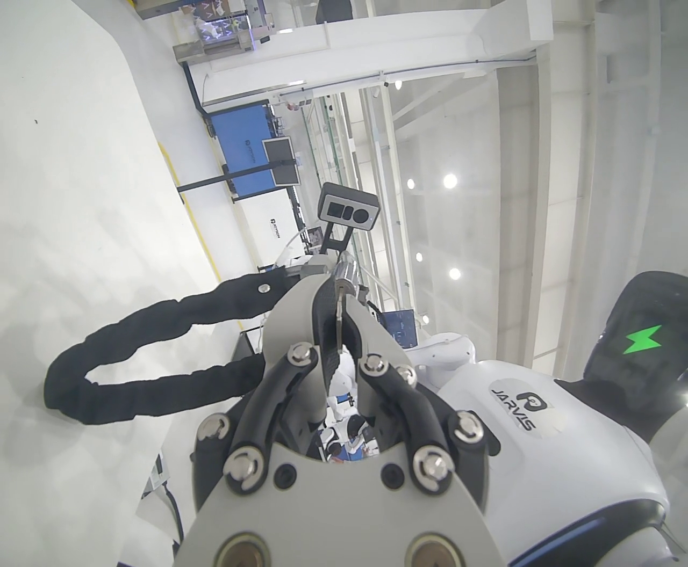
Where along the depth axis is point column 151, row 443, counting from the camera? Roughly is fine. Reply in plain English.
Point column 151, row 443 appears at a camera distance of 0.3 metres.
What's the distance from my viewpoint to point column 322, row 88? Roughly is fine. Reply in plain English.
In this image, the depth of point column 322, row 88 is roughly 3.8 metres.
Give me the depth of point column 172, row 60. Roughly is fine. Reply in plain English.
In this image, the depth of point column 172, row 60 is roughly 3.1 metres.
Seen from the camera, which is farther off, the key located at column 339, row 329 or point column 148, row 561? Reply in plain English.
Of the key located at column 339, row 329 and point column 148, row 561, the one farther from the camera is point column 148, row 561.
Along the viewing direction, how far away is point column 552, row 96? Roughly is fine. Reply in plain English.
The depth of point column 552, row 96 is 3.2 metres.
What's the range from the camera to point column 587, row 103? Roughly is fine. Reply in plain English.
The z-distance from the camera to point column 587, row 103 is 3.2 metres.
Report the depth value at point column 489, row 57. Roughly is fine. Reply in plain English.
Point column 489, row 57 lies at roughly 3.5 metres from the camera.
